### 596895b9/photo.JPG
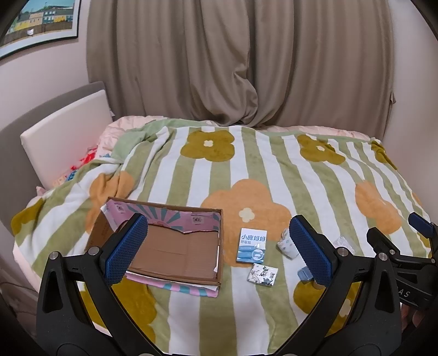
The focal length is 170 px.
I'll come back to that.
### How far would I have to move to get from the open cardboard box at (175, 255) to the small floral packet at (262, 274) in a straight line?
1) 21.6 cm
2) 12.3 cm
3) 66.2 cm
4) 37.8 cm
1) 21.6 cm

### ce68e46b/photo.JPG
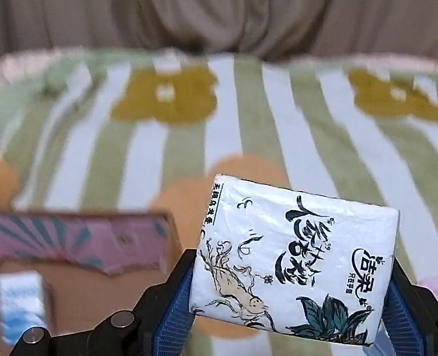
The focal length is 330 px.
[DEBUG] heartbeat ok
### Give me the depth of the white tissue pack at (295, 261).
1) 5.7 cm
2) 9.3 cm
2) 9.3 cm

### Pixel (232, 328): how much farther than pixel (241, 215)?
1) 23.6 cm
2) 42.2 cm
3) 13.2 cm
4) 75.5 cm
1) 23.6 cm

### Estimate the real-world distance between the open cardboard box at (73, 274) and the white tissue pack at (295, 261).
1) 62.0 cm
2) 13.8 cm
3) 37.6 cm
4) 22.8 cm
3) 37.6 cm

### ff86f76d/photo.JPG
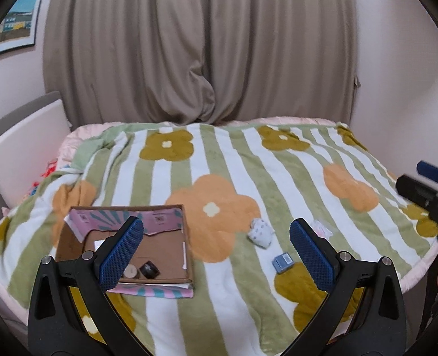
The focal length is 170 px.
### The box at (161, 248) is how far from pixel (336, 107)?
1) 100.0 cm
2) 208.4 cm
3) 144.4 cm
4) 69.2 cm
3) 144.4 cm

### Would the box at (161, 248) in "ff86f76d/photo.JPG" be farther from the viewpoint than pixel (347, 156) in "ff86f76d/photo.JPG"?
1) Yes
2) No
2) No

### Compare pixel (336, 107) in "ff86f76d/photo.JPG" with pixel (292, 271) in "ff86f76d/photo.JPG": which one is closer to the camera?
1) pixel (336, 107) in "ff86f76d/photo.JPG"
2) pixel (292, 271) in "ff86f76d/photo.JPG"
2) pixel (292, 271) in "ff86f76d/photo.JPG"

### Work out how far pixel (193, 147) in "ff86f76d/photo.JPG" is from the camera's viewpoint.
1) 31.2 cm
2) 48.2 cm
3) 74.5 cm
3) 74.5 cm

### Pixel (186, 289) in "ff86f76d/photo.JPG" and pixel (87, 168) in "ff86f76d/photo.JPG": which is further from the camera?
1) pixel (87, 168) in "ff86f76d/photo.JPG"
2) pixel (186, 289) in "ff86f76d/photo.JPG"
1) pixel (87, 168) in "ff86f76d/photo.JPG"

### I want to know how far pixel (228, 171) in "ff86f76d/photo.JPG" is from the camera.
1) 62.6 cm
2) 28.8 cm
1) 62.6 cm

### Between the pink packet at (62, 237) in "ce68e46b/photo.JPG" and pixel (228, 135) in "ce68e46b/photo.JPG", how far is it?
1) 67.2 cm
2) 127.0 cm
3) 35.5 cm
3) 35.5 cm

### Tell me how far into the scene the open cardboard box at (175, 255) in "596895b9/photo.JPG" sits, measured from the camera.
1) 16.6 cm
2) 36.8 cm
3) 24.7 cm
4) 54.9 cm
2) 36.8 cm

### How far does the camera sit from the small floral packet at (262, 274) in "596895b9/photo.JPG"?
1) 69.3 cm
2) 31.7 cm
2) 31.7 cm

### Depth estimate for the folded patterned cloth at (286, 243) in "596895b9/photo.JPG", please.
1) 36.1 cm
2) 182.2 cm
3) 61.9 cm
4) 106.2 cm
1) 36.1 cm

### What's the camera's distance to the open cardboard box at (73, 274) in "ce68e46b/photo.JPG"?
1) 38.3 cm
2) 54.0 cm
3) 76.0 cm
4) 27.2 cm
1) 38.3 cm

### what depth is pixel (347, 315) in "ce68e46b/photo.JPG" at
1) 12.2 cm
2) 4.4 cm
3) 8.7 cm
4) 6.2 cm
3) 8.7 cm

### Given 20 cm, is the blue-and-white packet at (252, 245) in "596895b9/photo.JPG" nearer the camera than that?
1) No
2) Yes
1) No

